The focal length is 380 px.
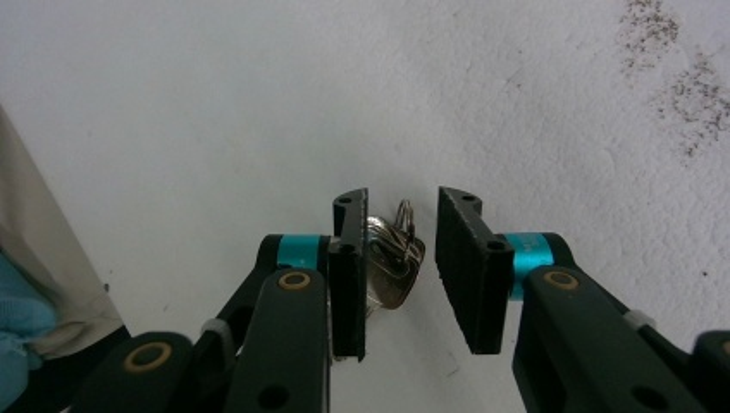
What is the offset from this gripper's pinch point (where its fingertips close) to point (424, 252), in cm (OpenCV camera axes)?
(1.1, 0.9, 1.4)

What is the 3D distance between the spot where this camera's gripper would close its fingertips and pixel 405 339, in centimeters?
4.3

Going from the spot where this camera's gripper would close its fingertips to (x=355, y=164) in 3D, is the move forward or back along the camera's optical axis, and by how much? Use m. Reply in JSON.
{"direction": "forward", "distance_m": 0.020}

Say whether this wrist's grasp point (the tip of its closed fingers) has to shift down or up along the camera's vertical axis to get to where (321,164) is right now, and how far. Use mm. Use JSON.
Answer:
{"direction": "up", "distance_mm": 21}

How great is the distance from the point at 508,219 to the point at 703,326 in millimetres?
65

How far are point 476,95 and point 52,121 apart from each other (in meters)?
0.170

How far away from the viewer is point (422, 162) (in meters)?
0.128

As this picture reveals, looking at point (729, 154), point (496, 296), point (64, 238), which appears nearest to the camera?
point (496, 296)

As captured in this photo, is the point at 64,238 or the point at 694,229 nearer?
the point at 694,229

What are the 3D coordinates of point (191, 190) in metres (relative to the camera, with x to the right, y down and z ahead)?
(-0.066, -0.006, 0.143)

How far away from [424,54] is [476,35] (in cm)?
1.8

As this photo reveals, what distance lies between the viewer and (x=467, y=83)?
12.6cm

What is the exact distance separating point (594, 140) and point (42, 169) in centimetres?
21.1

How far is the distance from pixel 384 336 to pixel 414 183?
0.177 feet

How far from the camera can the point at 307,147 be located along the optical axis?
5.32 inches

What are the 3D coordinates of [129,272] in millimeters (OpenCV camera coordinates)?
(-93, 26, 147)

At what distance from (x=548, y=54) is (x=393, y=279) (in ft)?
0.292

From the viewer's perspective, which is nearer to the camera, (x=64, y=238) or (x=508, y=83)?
(x=508, y=83)

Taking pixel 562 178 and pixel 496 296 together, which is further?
pixel 562 178

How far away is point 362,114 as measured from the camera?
5.19 inches

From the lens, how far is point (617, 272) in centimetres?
11.7

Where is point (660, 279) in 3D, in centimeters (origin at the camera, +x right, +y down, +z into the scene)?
(9.2, 2.3, 11.5)

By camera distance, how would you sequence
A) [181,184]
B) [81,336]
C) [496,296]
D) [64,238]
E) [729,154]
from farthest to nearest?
[81,336]
[64,238]
[181,184]
[729,154]
[496,296]

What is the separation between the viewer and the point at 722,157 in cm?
11.3

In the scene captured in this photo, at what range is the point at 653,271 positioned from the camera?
0.116 metres

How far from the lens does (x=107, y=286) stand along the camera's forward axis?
149 mm

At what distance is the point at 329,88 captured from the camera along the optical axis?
0.134 m
